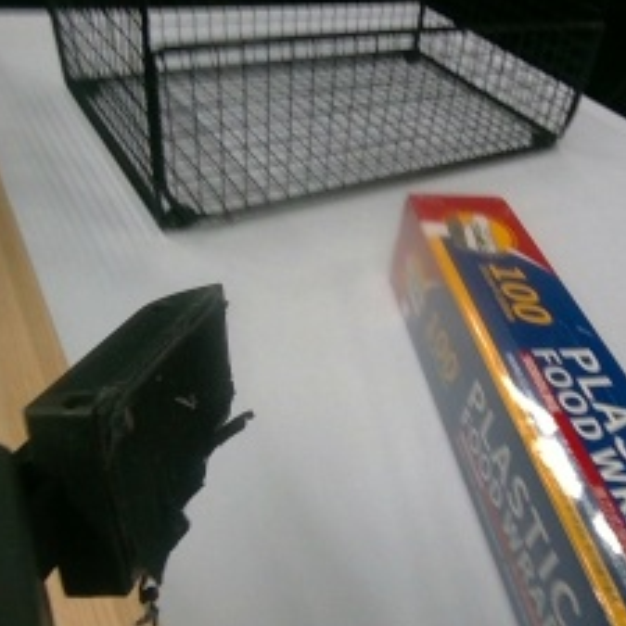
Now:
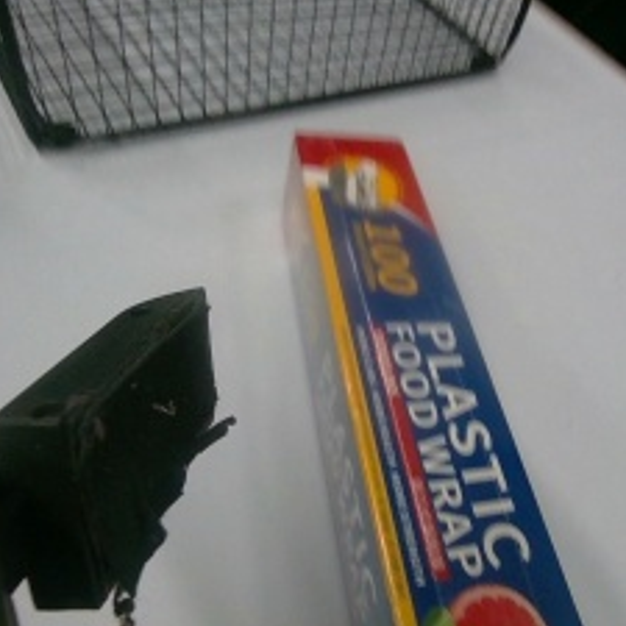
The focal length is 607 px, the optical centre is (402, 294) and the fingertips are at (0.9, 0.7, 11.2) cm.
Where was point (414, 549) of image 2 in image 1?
[613, 553]
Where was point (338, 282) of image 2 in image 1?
[477, 314]
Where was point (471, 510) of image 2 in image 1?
out of view
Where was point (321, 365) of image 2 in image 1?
[466, 397]
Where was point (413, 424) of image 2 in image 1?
[580, 437]
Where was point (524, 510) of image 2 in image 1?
out of view
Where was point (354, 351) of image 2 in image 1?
[508, 374]
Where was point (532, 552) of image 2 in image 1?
out of view
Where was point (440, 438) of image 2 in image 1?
[610, 449]
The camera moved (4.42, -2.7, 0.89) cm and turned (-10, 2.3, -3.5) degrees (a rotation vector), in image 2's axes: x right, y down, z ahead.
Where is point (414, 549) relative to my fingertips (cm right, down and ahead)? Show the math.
Same point in image 1: (613, 553)
Lens distortion: small
With the camera's turn undone = (613, 553) rotated by (10, -2.3, 3.5) degrees = (563, 444)
Parallax in x = 563 - 414 = 149 px
Pixels from centre = 563 - 402 = 161 px
Depth = (focal length * move right - pixels from centre * move ahead) / parallax = (607 * 4.42 - 161 * 0.89) / 149 = (2682.94 - 143.29) / 149 = 2539.65 / 149 = 17.0 cm
Right of the camera = (x - centre x) * depth / focal length = (414 - 402) * 17.0 / 607 = 0.3 cm
Down from the camera = (y - centre y) * depth / focal length = (549 - 294) * 17.0 / 607 = 7.1 cm
Offset = (right, down, depth) - fingertips = (0.3, 7.1, 17.0) - (0.9, 0.7, 11.2) = (-0.6, 6.4, 5.8) cm
Between the fingers? no
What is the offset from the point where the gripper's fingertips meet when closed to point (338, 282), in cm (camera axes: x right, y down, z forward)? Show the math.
Same point in image 1: (477, 314)
Lens distortion: small
With the camera's turn undone = (477, 314) rotated by (10, -2.3, 3.5) degrees = (455, 212)
Parallax in x = 455 - 338 = 117 px
Pixels from centre = 455 - 402 = 53 px
Depth = (focal length * move right - pixels from centre * move ahead) / parallax = (607 * 4.42 - 53 * 0.89) / 117 = (2682.94 - 47.17) / 117 = 2635.77 / 117 = 22.5 cm
Right of the camera = (x - centre x) * depth / focal length = (338 - 402) * 22.5 / 607 = -2.4 cm
Down from the camera = (y - centre y) * depth / focal length = (282 - 294) * 22.5 / 607 = -0.4 cm
Offset = (right, down, depth) - fingertips = (-2.4, -0.4, 22.5) - (0.9, 0.7, 11.2) = (-3.3, -1.1, 11.3) cm
Between the fingers? no
